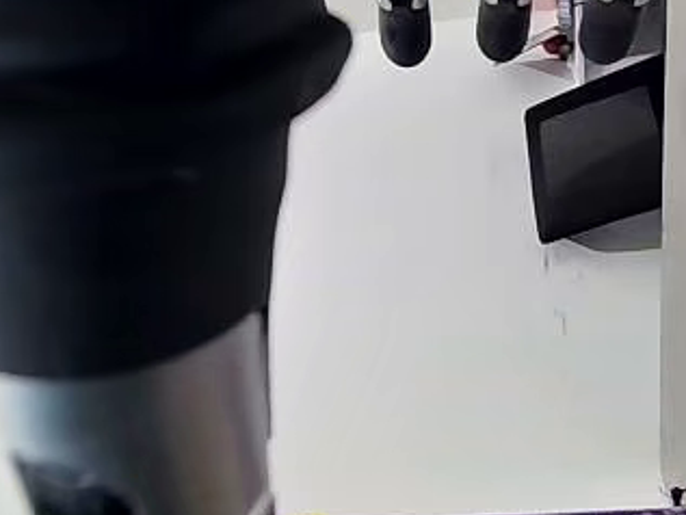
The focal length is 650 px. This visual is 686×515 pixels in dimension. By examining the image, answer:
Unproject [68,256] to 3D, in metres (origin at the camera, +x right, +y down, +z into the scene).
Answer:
(-0.023, 0.000, 0.057)

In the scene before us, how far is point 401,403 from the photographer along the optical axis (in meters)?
0.954

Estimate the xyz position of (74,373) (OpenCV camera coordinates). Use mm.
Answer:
(-24, 10, 64)

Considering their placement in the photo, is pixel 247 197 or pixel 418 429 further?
pixel 418 429

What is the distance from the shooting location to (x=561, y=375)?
0.909 meters

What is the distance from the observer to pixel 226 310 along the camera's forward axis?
0.066 meters

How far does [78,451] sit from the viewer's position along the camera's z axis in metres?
0.067

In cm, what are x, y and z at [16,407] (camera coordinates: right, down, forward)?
(-3.1, 1.4, 6.7)

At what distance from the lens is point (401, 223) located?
3.891 feet

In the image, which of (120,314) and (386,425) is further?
(386,425)

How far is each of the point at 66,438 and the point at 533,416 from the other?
889 mm

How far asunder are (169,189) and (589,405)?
0.912m

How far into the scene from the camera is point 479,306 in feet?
3.342

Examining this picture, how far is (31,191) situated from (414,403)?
3.045ft

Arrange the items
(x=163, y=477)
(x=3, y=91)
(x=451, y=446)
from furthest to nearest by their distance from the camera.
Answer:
(x=451, y=446) → (x=163, y=477) → (x=3, y=91)

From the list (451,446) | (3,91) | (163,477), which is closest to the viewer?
(3,91)

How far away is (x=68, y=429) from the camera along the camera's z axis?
0.218 feet

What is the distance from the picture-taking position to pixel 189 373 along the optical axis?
0.218 feet

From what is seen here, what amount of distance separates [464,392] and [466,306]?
146mm

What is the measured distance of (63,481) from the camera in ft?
0.228

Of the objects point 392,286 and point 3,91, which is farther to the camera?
point 392,286
